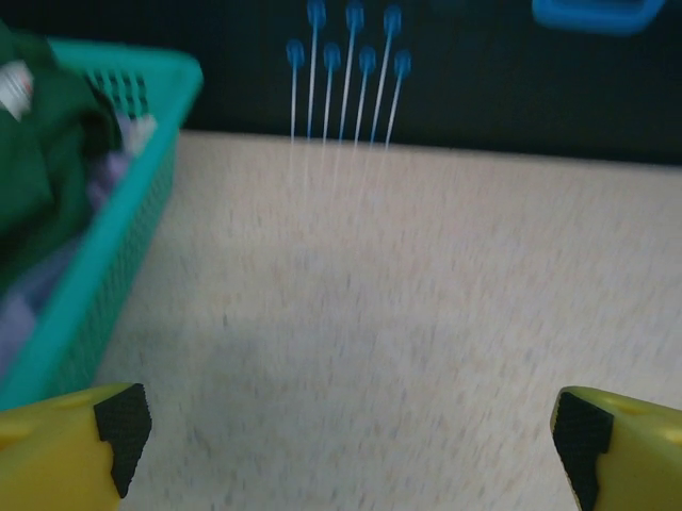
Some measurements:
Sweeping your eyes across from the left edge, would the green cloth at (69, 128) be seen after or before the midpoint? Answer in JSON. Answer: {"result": "before"}
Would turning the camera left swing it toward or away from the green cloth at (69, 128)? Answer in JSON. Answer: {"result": "toward"}
